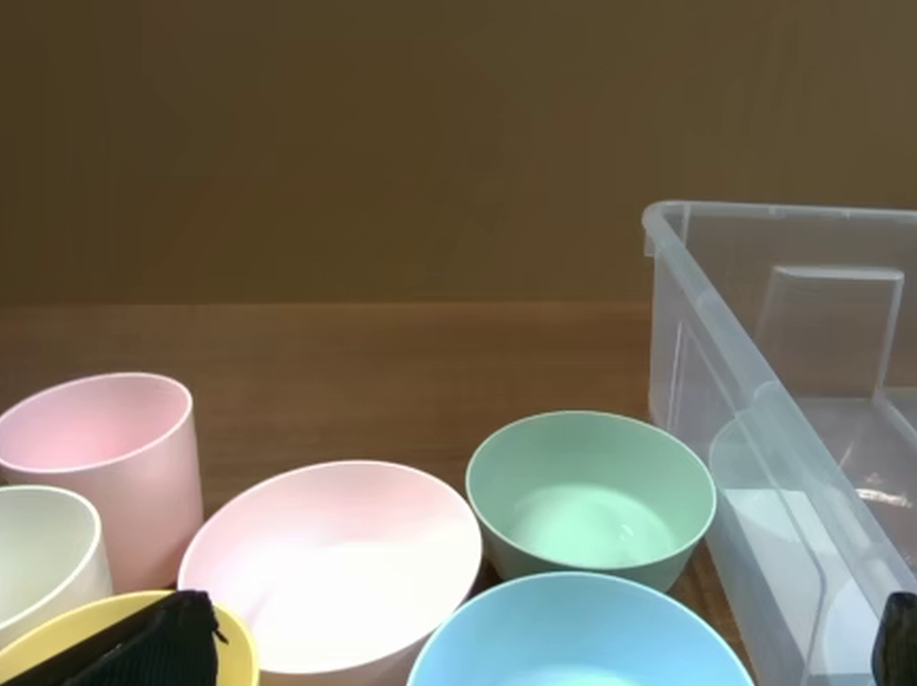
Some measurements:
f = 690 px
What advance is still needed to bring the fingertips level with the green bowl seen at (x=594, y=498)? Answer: Still 9.6 in.
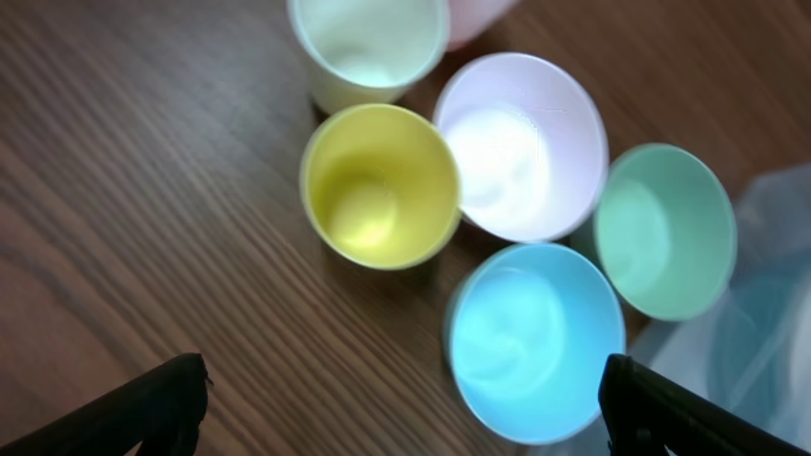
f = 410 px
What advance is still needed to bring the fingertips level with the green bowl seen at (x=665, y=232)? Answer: Still 8.8 in.
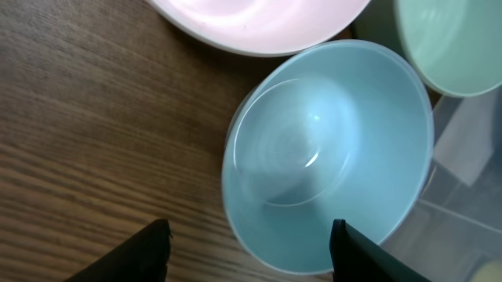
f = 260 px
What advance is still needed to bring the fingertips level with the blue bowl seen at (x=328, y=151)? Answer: Still 3.1 in.
